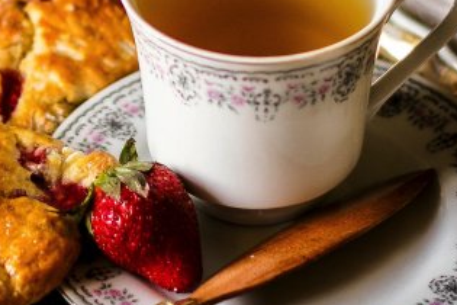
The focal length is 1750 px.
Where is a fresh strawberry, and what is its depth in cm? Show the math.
Pixel: (147, 222)
Endpoints: (115, 167), (187, 291)
Span in pixels = √((187 - 115)² + (291 - 167)²) = 143 px
Actual span ≈ 4.1 cm
Distance from the camera = focal length × actual span / span in pixels = 1750 × 4.1 / 143 = 50.2 cm
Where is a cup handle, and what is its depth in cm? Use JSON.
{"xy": [430, 38], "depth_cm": 53.4}
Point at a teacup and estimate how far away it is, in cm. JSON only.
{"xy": [263, 58], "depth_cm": 48.5}
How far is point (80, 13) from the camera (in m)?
0.602
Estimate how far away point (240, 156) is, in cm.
51.3
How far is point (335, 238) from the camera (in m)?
0.514
